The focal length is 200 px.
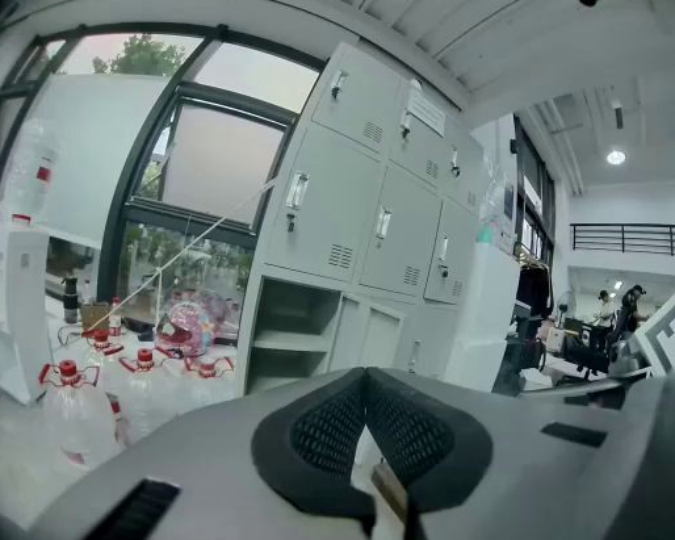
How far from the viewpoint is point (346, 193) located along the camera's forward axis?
0.624 m

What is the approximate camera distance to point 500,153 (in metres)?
2.020

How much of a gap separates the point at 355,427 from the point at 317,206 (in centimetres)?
58.1

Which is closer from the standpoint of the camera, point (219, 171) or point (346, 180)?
point (346, 180)

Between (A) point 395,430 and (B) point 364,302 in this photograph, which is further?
(B) point 364,302

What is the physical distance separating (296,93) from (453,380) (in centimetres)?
216.6

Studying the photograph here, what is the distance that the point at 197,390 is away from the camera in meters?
0.658

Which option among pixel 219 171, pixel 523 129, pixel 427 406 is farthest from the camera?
pixel 523 129

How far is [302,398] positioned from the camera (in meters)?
0.074

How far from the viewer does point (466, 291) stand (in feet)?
2.924

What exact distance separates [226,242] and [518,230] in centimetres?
399.9

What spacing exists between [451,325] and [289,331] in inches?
29.90

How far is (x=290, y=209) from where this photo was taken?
0.566m

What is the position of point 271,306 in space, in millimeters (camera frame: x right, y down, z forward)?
(-339, 186, 993)

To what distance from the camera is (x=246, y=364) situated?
0.555 meters

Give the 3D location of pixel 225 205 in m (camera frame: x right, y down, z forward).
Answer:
(-0.733, -0.414, 1.196)

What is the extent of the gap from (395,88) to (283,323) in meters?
1.147

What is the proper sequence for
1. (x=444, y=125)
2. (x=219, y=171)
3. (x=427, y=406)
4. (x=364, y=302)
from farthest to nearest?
(x=219, y=171)
(x=444, y=125)
(x=364, y=302)
(x=427, y=406)

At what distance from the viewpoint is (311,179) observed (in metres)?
0.581

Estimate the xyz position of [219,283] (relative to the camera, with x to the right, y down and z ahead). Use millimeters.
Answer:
(-810, 88, 1290)

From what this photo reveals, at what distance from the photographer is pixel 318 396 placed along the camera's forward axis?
0.076m

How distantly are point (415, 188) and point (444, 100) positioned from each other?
1.694 m

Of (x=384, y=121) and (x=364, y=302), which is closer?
(x=364, y=302)
